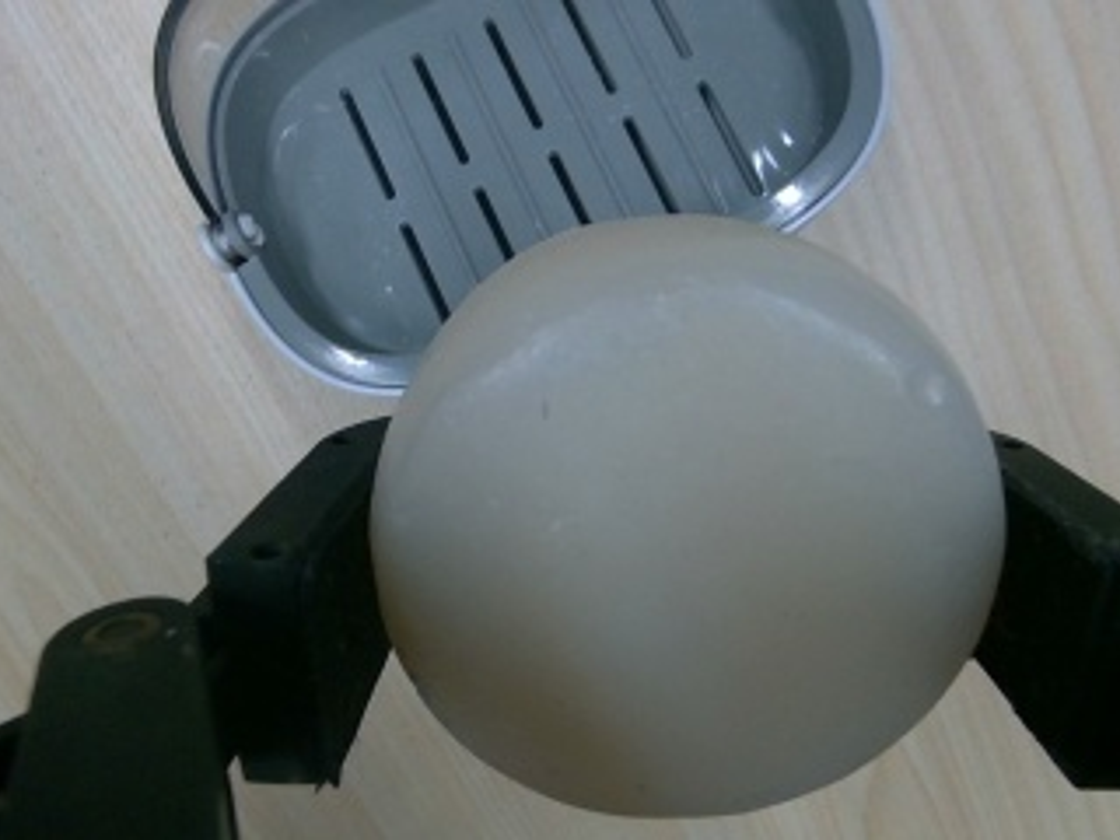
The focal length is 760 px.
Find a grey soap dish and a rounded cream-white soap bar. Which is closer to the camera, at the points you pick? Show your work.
Grey soap dish: at (404, 131), depth ≈ 16.9 cm
Rounded cream-white soap bar: at (687, 519), depth ≈ 7.1 cm
Comparison: 7.1 < 16.9
Closer: rounded cream-white soap bar
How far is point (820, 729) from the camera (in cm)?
8.0
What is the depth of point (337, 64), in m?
0.166
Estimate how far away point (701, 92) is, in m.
0.176
